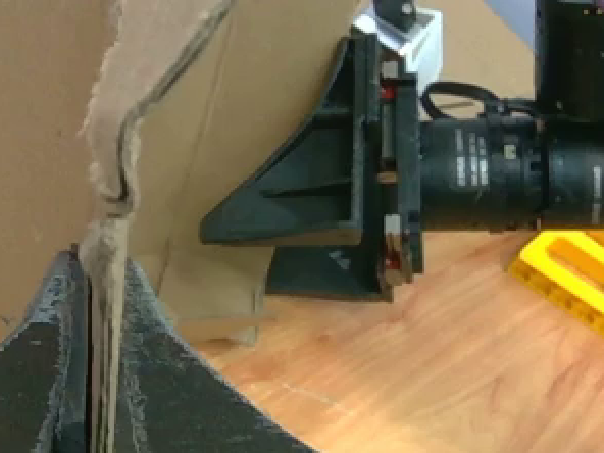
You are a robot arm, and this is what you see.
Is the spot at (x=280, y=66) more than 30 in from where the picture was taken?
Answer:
No.
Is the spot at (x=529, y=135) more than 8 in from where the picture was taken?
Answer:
Yes.
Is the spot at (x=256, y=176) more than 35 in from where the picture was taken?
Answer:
No.
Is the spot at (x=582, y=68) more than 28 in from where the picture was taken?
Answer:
No.
